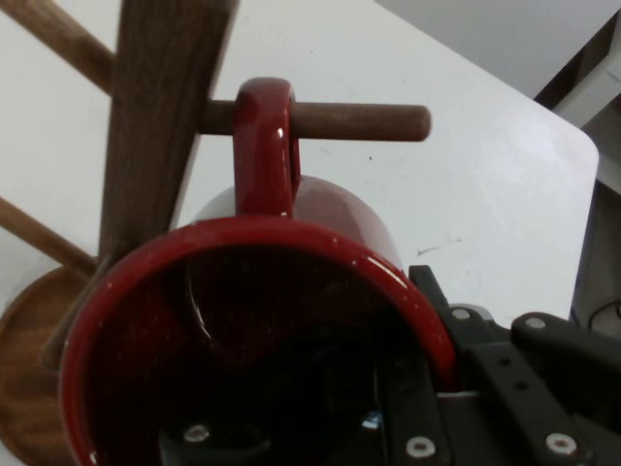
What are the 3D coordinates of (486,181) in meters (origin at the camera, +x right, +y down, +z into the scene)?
(0.168, -0.049, 0.566)

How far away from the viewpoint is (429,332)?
5.16 inches

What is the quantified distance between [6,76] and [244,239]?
41.5 cm

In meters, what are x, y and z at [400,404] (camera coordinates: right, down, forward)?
(0.016, 0.032, 0.109)

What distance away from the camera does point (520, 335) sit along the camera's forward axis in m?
0.14

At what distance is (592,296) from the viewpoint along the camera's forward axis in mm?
1305

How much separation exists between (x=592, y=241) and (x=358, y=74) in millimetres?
1025

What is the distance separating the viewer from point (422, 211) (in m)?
0.52

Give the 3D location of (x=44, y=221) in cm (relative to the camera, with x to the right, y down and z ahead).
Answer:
(-18.6, -0.7, 41.2)

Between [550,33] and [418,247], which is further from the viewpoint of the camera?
[550,33]

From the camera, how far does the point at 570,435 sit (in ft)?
0.31

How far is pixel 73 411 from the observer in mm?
139

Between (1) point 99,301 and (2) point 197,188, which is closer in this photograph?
(1) point 99,301

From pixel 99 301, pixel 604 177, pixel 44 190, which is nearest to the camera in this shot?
pixel 99 301

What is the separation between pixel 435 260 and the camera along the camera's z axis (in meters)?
0.50

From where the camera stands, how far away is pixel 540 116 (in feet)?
2.10

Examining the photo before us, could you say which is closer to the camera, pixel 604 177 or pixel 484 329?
pixel 484 329

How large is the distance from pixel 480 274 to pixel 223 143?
247 mm

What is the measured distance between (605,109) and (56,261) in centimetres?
128.6

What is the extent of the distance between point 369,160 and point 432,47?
18.9 centimetres

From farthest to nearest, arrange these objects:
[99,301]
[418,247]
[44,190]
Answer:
[418,247] > [44,190] > [99,301]

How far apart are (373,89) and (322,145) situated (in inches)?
3.87

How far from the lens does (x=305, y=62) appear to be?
566 mm
